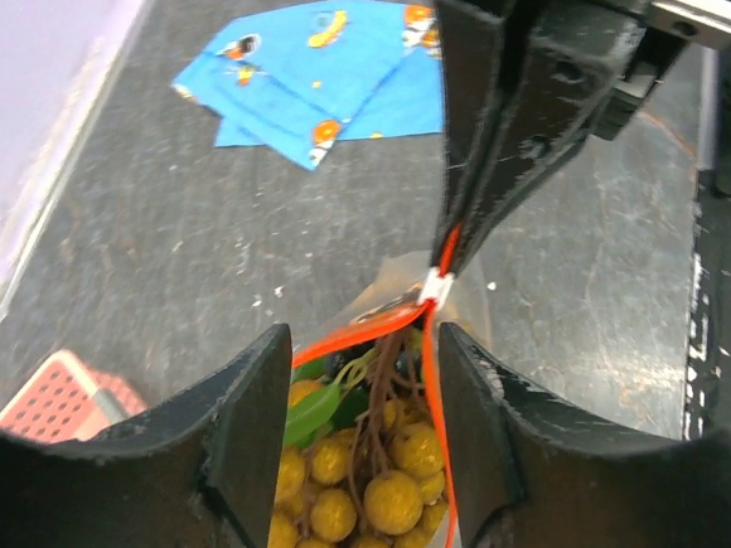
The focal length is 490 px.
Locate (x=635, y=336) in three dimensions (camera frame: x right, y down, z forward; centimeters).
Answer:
(20.9, 4.9, 37.6)

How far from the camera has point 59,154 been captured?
649 millimetres

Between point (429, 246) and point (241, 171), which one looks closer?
point (429, 246)

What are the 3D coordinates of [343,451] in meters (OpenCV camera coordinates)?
(-0.010, 0.084, 0.234)

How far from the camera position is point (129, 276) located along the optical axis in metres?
0.545

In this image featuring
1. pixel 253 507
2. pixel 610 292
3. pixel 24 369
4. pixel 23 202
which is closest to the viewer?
pixel 253 507

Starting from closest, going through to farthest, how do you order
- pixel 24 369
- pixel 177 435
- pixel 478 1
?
pixel 177 435 < pixel 478 1 < pixel 24 369

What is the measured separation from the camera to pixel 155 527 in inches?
2.29

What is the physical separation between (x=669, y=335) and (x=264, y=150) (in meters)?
0.432

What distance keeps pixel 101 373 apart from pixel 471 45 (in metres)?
0.466

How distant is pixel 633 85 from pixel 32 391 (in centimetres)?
49.4

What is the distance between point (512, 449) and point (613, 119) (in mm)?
144

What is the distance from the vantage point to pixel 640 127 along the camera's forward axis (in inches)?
17.04

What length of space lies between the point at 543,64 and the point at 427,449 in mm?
176

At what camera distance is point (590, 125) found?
0.172m

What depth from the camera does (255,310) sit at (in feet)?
1.586

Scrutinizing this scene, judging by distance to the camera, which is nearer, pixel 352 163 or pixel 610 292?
pixel 610 292

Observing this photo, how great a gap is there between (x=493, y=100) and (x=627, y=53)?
41 mm

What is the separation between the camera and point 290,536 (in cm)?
22.3

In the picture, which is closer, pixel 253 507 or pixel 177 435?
pixel 177 435

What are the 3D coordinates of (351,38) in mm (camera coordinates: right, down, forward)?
(-17, -270, 557)

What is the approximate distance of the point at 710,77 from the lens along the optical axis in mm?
429

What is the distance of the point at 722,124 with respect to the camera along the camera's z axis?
1.326ft
